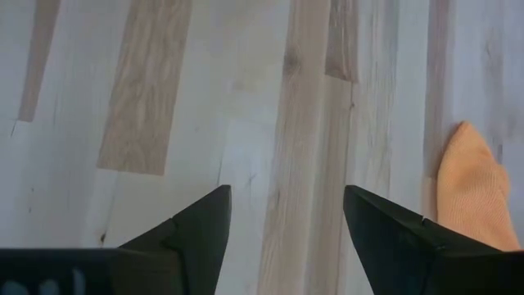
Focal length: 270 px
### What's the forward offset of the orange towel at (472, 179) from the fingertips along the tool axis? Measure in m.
0.152 meters.

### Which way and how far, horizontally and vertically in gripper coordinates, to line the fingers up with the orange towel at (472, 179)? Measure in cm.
20.8 centimeters right and 7.1 centimeters down.

